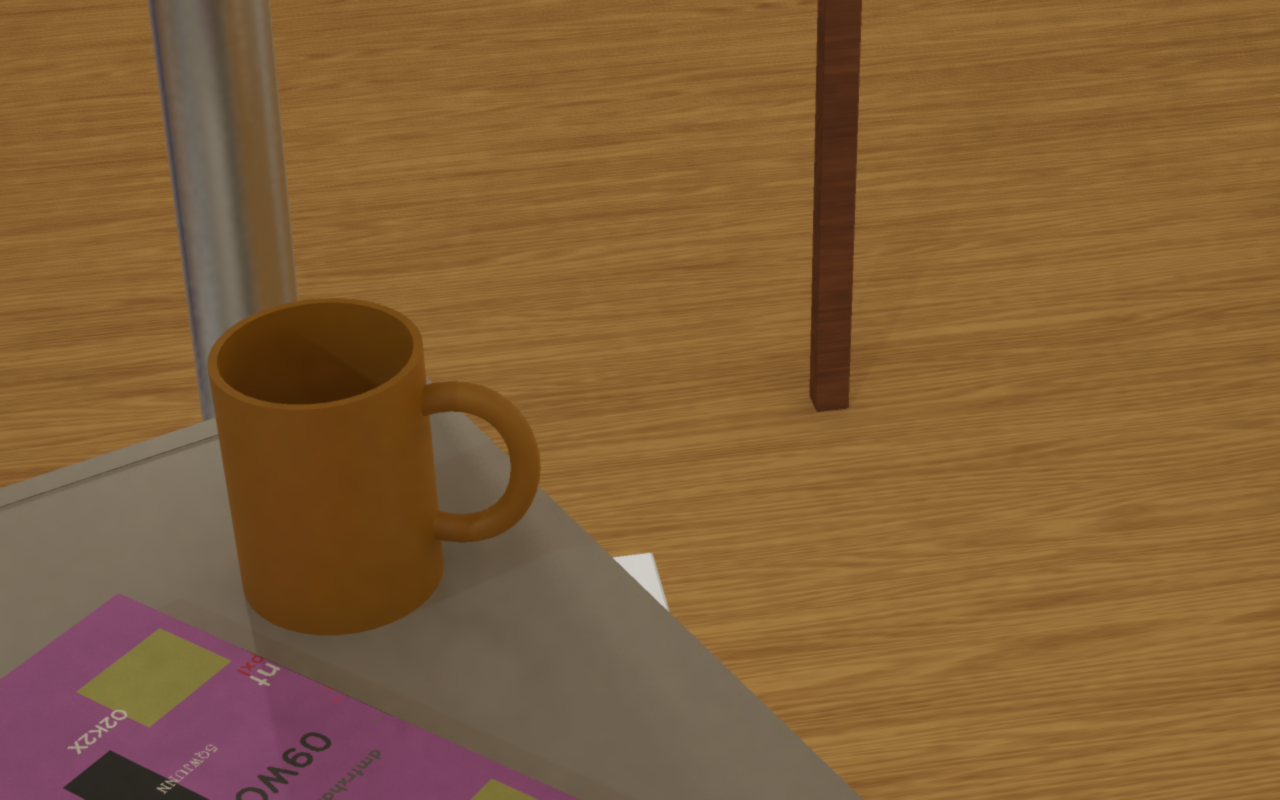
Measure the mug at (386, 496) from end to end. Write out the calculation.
Actual size: about 10.7 cm
Edge pixels: (355, 299), (406, 615)
Size in pixels = sqrt((406 - 355)^2 + (615 - 299)^2) = 320 px
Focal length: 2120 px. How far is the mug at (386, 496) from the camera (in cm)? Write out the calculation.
Distance from the camera = focal length * actual size / size in pixels = 2120 * 10.7 / 320 = 70.9 cm
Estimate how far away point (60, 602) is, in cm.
72.2
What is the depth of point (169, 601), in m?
0.721
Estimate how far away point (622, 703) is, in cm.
67.1
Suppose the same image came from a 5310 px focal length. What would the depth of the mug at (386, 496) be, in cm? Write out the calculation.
Distance from the camera = focal length * actual size / size in pixels = 5310 * 10.7 / 320 = 177.6 cm
